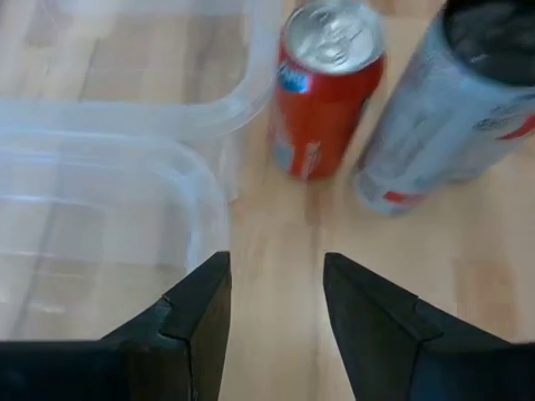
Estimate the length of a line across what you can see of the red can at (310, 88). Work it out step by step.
Physical span ≈ 5.3 cm
Opposite edges: (276, 84), (371, 95)
Span in the image = √((371 − 276)² + (95 − 84)²) = 96 px
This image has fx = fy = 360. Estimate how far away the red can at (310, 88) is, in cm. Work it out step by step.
Depth = focal length × physical span ÷ span in the image = 360 × 5.3 ÷ 96 = 19.9 cm
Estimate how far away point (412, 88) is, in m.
0.171
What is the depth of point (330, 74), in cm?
18.3
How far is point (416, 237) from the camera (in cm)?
27.4
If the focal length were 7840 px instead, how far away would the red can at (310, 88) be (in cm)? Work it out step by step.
Depth = focal length × physical span ÷ span in the image = 7840 × 5.3 ÷ 96 = 432.8 cm
